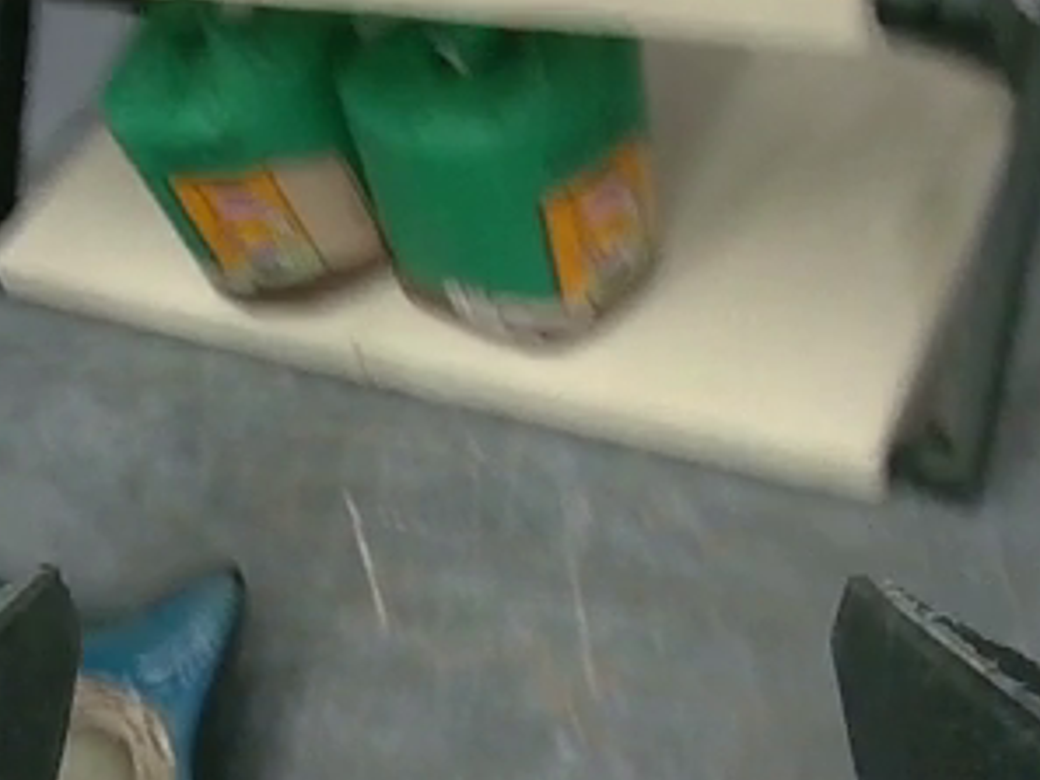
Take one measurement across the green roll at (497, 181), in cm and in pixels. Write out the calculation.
True size ≈ 10.8 cm
Edge pixels: (369, 181), (649, 181)
Size in pixels = 649 - 369 = 280 px
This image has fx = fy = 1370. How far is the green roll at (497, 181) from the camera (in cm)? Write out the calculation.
Depth = focal length * true size / size in pixels = 1370 * 10.8 / 280 = 52.8 cm
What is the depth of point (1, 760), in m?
0.126
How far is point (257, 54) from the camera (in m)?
0.528
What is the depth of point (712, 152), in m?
0.612
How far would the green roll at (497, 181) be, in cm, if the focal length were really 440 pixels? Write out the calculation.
Depth = focal length * true size / size in pixels = 440 * 10.8 / 280 = 17.0 cm
